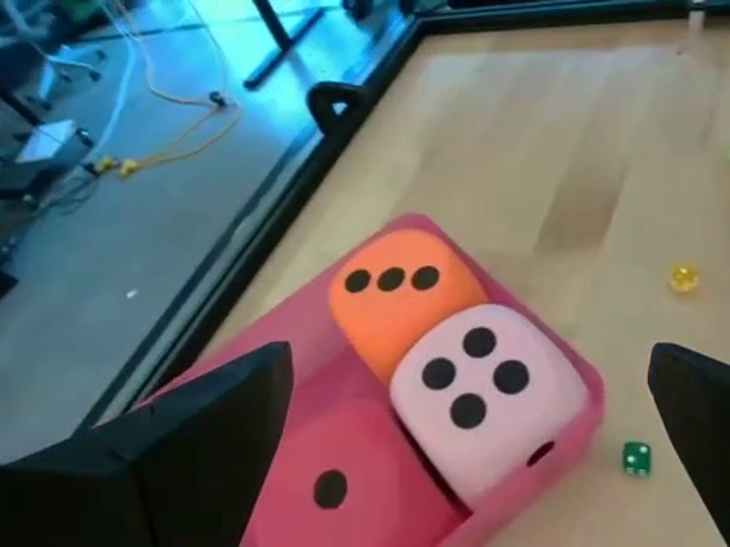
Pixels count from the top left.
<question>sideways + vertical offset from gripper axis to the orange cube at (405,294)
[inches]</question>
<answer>0.8 in to the left, 2.3 in down.</answer>
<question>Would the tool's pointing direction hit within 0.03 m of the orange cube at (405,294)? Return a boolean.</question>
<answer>False</answer>
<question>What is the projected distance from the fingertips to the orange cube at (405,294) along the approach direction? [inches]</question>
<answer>7.4 in.</answer>
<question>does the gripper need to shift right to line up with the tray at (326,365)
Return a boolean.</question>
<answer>False</answer>
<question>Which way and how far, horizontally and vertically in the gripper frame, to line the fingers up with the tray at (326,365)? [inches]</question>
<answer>3.5 in to the left, 5.8 in down.</answer>
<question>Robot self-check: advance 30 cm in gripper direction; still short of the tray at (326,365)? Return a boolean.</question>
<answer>False</answer>
